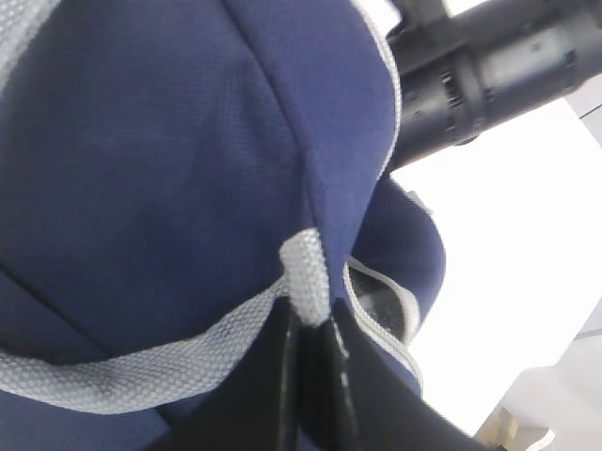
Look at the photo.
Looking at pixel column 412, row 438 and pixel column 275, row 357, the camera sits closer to pixel column 412, row 438.
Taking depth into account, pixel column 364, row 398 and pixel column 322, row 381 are 2 cm apart.
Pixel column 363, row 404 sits 7 cm from the camera.
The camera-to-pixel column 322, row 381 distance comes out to 9 cm.
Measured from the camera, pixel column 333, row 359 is 9 cm away.
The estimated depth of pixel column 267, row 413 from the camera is 7 cm.
